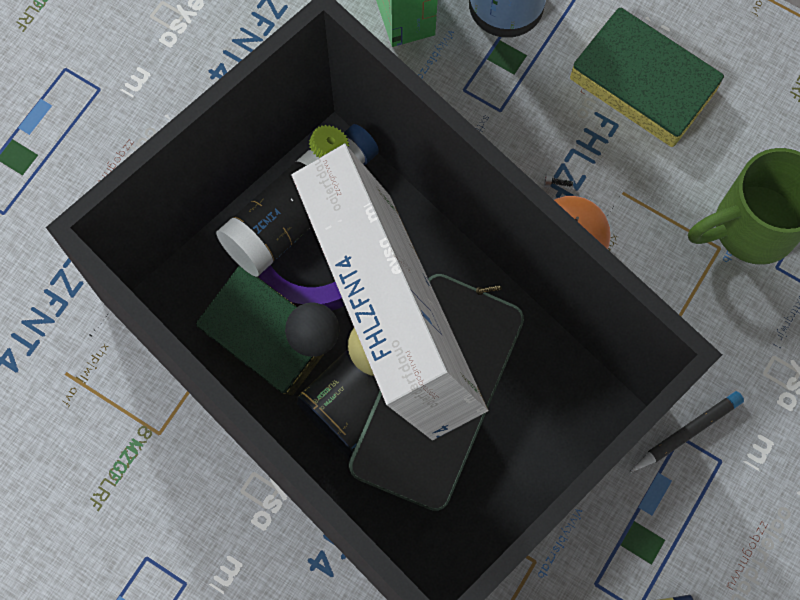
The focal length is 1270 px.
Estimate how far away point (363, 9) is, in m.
1.10
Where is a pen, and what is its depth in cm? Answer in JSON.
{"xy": [690, 430], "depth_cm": 98.0}
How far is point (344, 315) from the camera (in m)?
1.01
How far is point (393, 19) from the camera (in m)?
1.04
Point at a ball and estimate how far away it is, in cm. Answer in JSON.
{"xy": [312, 329], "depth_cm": 91.4}
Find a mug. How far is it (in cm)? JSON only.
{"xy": [767, 202], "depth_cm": 104.3}
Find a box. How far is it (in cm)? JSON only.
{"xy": [388, 295], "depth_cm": 78.5}
